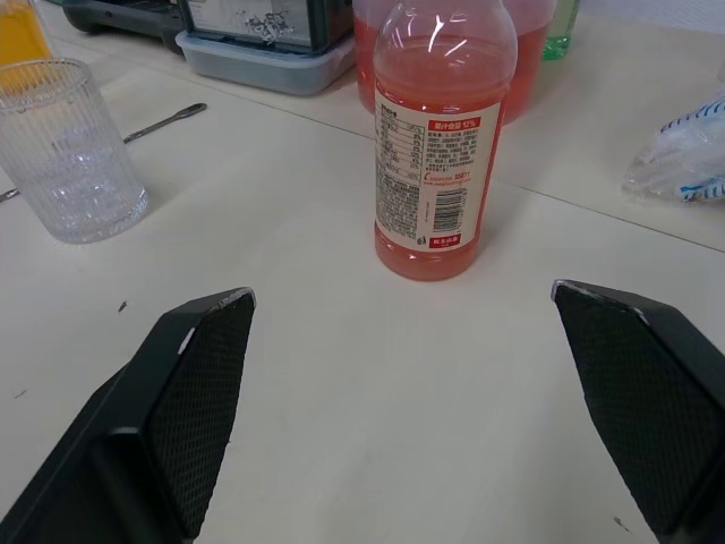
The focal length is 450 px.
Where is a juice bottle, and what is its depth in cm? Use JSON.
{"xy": [444, 53], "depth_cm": 17.5}
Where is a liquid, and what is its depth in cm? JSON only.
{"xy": [532, 42], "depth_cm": 33.9}
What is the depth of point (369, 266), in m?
0.27
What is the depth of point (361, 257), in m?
0.27
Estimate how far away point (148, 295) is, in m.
0.26
